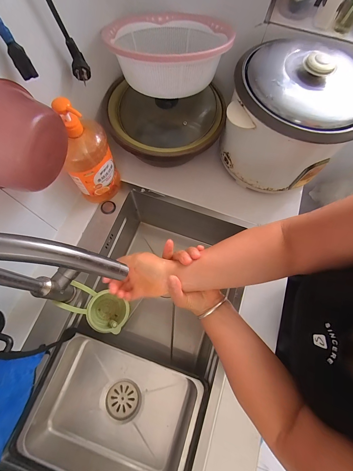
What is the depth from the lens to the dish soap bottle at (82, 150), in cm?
50.3
